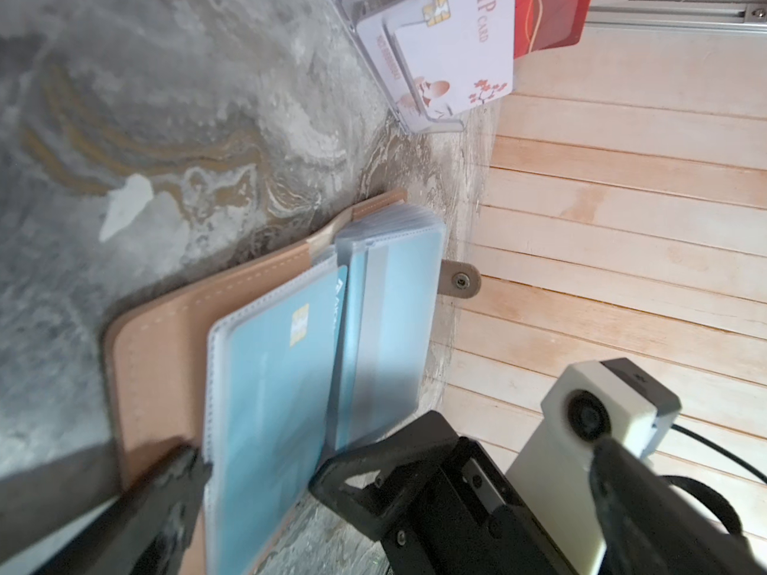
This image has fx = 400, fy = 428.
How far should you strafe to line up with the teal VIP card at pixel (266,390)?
left: 35 millimetres
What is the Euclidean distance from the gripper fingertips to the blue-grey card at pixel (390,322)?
77 millimetres
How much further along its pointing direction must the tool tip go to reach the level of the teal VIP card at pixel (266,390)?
22 millimetres
